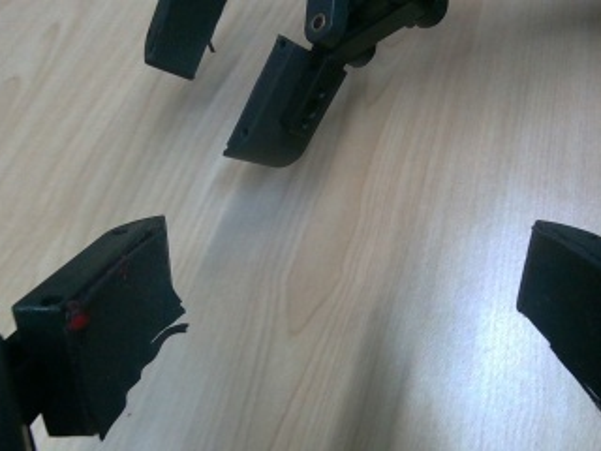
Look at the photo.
farther of the surface at (57, 288) and the surface at (205, 40): The surface at (205, 40)
farther of the surface at (361, 166) and the surface at (77, 354): The surface at (361, 166)
farther of the surface at (451, 177) and the surface at (476, 53): The surface at (476, 53)
range to the surface at (385, 70): 23 centimetres
distance between the surface at (451, 177) and the surface at (361, 166): 4 centimetres
